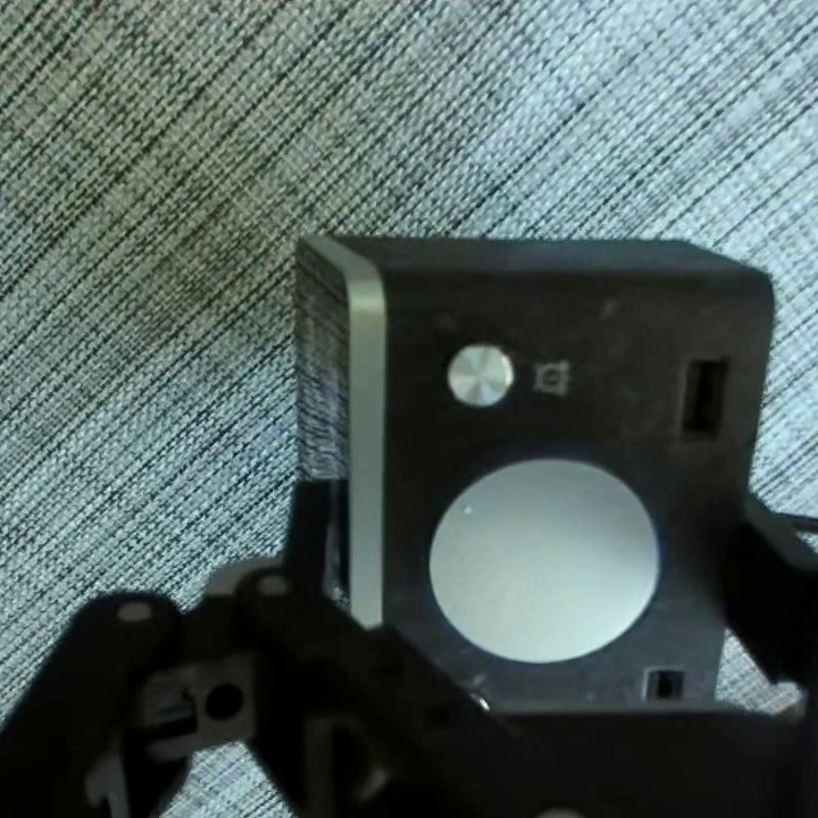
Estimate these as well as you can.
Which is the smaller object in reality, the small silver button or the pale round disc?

the small silver button

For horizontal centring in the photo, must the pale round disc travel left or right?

left

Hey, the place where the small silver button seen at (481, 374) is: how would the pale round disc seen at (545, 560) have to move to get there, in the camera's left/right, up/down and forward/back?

left by 12 millimeters, up by 32 millimeters, back by 9 millimeters

